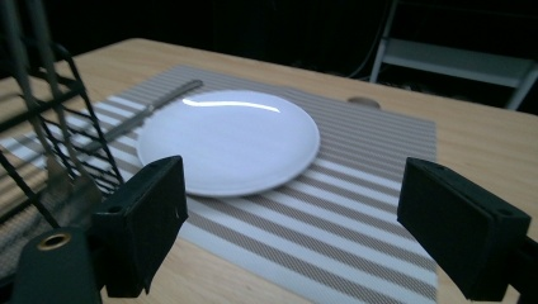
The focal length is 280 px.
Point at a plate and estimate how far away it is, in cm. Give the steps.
Pixel: (229, 138)
Endpoints: (137, 143), (319, 143)
Size in the image = 319 - 137 = 182 px
Physical size ≈ 19.4 cm
Depth = focal length · physical size / size in the image = 280 · 19.4 / 182 = 29.8 cm
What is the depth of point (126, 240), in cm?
6.0
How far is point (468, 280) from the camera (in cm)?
6.7
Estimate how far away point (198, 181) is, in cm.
26.0
